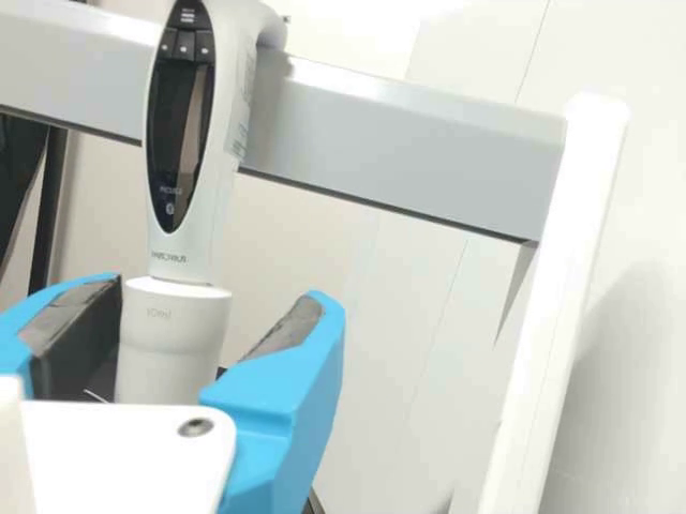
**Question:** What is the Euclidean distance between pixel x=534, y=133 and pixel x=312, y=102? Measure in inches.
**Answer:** 3.5 in

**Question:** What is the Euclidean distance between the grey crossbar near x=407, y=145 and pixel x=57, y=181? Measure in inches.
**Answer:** 38.3 in

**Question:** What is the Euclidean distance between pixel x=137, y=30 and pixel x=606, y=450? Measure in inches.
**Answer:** 11.1 in

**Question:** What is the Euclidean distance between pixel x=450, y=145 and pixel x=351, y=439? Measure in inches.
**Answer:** 12.3 in

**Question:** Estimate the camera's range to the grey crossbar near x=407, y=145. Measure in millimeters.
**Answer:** 186 mm

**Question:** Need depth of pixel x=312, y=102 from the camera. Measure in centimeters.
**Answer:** 18.8 cm

